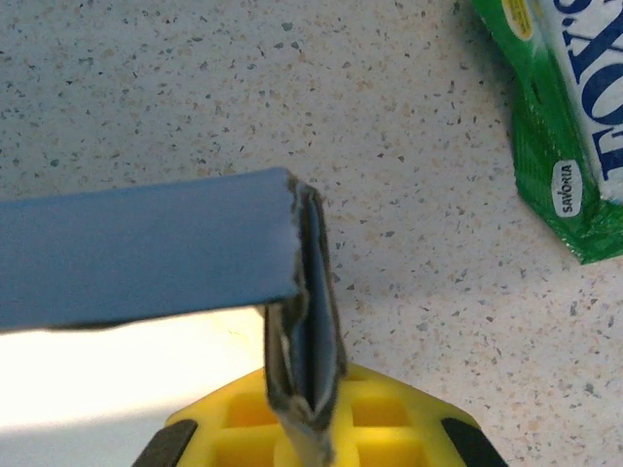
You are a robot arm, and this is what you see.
1. I need to point straight at the green packet @ (561, 46). How much left/right, how much up/down?
The end effector points straight at the green packet @ (561, 46) after shifting 9.1 centimetres right and 7.4 centimetres up.
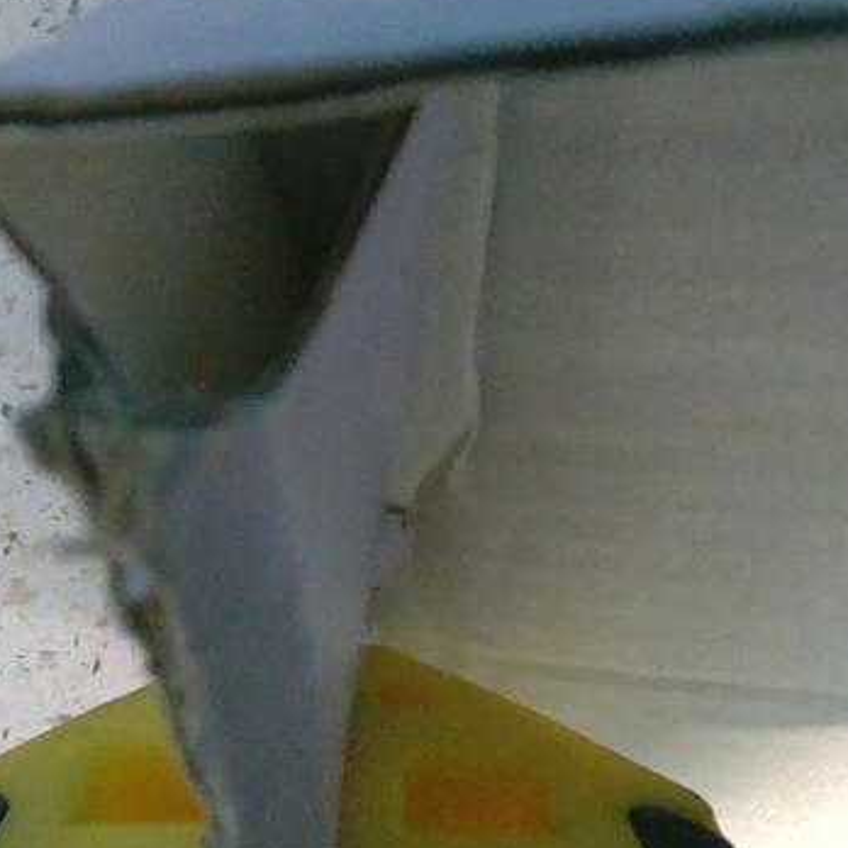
2. I need to point straight at the cardboard @ (625, 269). How much left/right, how much up/down?
The end effector points straight at the cardboard @ (625, 269) after shifting 4.1 centimetres right and 2.5 centimetres up.
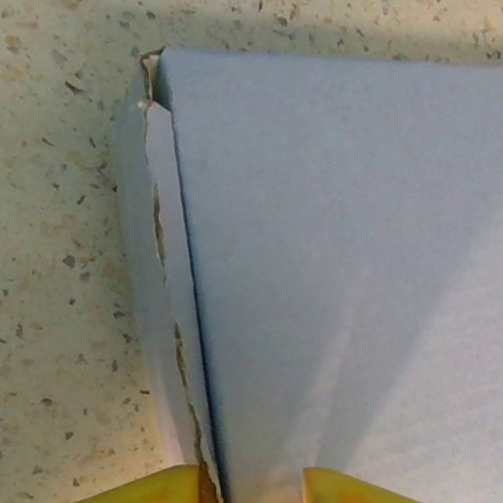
3. I need to point straight at the box @ (407, 268). How much left/right, how much up/down?
The end effector points straight at the box @ (407, 268) after shifting 3.1 centimetres right and 3.0 centimetres up.
